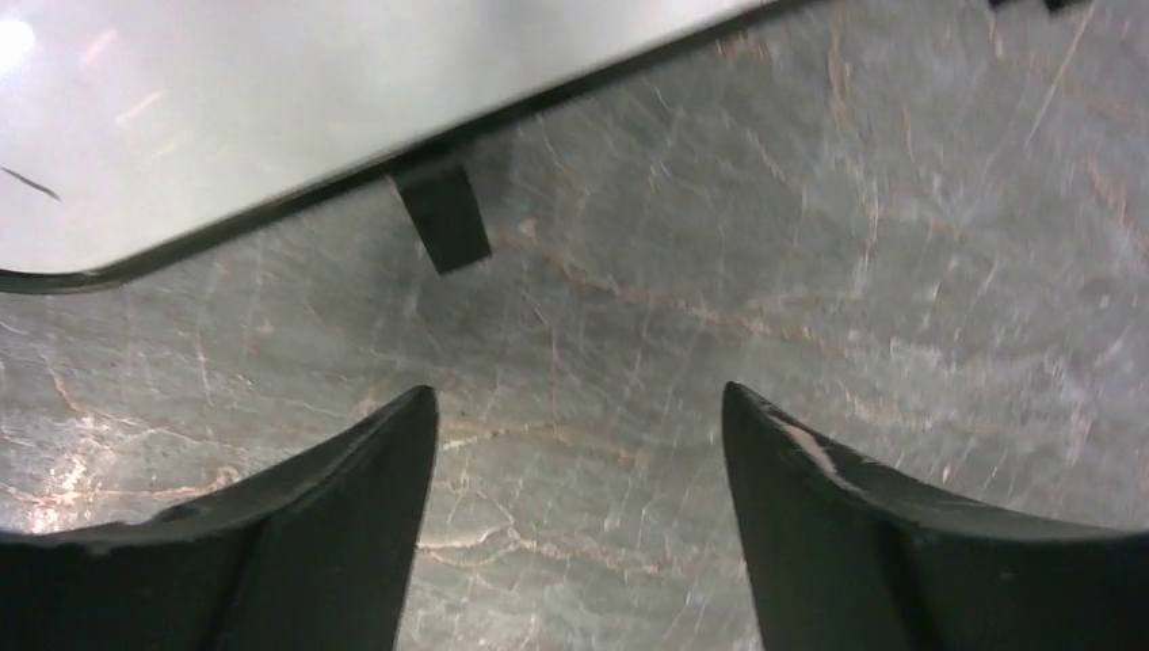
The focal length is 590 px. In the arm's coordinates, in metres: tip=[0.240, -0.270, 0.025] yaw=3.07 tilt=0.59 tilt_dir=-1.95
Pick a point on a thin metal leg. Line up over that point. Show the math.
Thin metal leg: at (436, 190)
Spot straight below the gripper: (565, 377)
Error right in the picture ≈ -0.030 m
Error up in the picture ≈ 0.054 m
Picture right, in the arm's axes = (cos(yaw), sin(yaw)) = (cos(3.07), sin(3.07)) = (-0.997, 0.072)
Picture up, in the arm's axes = (-sin(yaw), cos(yaw)) = (-0.072, -0.997)
Move = error right × picture right + error up × picture up = -0.030 × (-0.997, 0.072) + 0.054 × (-0.072, -0.997) = (0.026, -0.056) m
New position = tip + move = (0.240, -0.270) + (0.026, -0.056) = (0.266, -0.326) m
Length of the move = √(0.026² + (-0.056)²) = 0.062 m
Lined up before moving (within 0.02 m)? 0.062 ≥ 0.02, so no
